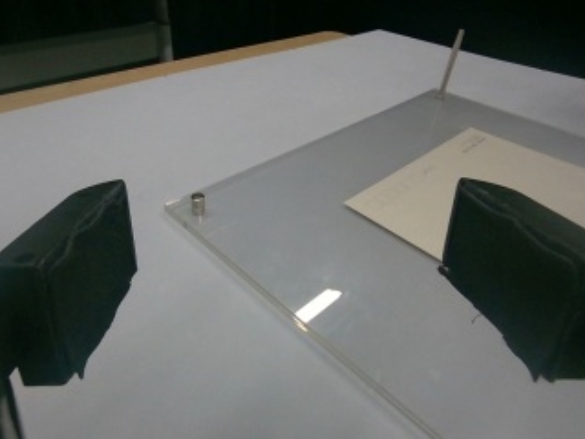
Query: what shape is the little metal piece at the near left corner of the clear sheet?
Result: a short cylinder
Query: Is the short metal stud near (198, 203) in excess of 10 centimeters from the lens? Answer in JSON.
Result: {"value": true}
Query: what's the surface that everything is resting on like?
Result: it's a table with a plain white covering on top.
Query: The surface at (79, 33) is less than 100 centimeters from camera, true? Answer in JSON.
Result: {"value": false}
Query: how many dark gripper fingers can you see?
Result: there are two, one on each side.
